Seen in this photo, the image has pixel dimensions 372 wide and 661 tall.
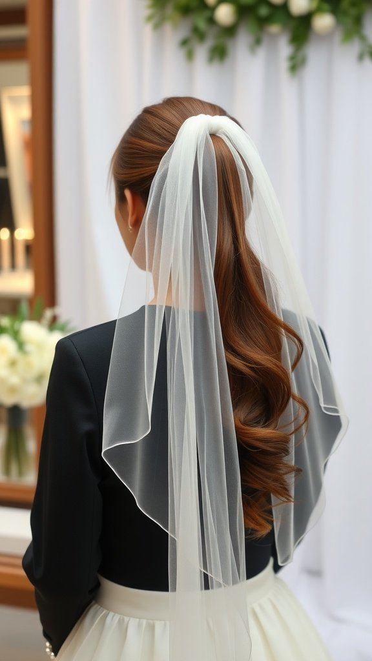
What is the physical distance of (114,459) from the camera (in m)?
0.73

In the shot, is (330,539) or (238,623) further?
(330,539)

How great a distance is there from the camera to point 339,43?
5.15 feet

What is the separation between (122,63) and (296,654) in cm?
156

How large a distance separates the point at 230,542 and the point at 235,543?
0.01m

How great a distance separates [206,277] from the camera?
0.73 m

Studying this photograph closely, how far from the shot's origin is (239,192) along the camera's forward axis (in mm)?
743

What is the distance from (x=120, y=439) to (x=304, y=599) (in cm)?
129

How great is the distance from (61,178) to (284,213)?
2.24 feet

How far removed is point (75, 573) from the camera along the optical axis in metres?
0.81

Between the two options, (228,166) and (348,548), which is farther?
(348,548)

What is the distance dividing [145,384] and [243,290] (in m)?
0.18

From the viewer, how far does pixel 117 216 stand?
0.87m

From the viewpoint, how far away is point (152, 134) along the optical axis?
2.54 feet

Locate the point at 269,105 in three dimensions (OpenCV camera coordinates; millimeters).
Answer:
(233, -628, 1688)

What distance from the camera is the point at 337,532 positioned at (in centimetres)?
169

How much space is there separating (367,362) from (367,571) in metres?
0.60

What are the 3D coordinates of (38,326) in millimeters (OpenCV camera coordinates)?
(-362, -10, 1484)

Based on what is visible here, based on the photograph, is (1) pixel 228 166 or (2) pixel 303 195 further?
(2) pixel 303 195

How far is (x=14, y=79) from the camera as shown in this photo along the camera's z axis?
6.30ft

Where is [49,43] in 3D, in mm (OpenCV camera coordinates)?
(-415, -871, 1837)
